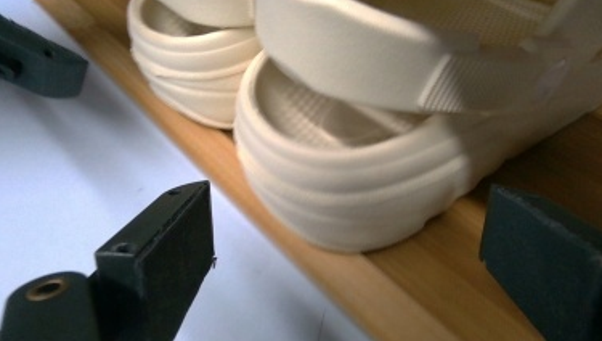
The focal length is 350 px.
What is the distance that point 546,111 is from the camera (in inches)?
5.53

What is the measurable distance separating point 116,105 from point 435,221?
0.186 metres

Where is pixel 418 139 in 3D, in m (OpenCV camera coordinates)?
(0.038, -0.010, 0.111)

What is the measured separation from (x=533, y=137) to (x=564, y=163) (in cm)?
2.4

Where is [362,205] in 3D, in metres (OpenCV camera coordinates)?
(0.021, 0.012, 0.118)

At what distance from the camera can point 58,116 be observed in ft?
0.675

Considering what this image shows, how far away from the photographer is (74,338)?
0.163ft

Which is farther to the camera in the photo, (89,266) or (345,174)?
(89,266)

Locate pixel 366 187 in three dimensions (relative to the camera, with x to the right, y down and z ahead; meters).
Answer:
(0.022, 0.006, 0.114)

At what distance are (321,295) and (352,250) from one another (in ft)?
0.069

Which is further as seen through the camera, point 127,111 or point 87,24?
point 87,24

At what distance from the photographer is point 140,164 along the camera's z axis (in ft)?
0.590

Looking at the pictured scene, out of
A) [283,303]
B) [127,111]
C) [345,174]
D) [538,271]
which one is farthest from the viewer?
[127,111]

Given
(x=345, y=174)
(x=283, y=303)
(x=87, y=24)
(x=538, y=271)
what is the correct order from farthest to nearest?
(x=87, y=24) → (x=283, y=303) → (x=345, y=174) → (x=538, y=271)

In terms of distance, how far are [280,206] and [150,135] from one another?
4.00 inches

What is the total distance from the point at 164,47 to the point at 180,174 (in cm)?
5.9

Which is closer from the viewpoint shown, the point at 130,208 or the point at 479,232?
the point at 479,232

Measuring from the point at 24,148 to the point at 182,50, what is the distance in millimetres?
115

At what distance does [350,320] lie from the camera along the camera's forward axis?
12.9 cm

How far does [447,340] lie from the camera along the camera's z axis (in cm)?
11.7

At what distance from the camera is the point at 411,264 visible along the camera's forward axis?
13.6 centimetres

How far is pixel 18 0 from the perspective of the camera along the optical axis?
0.289 metres

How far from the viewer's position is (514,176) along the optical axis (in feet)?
0.518
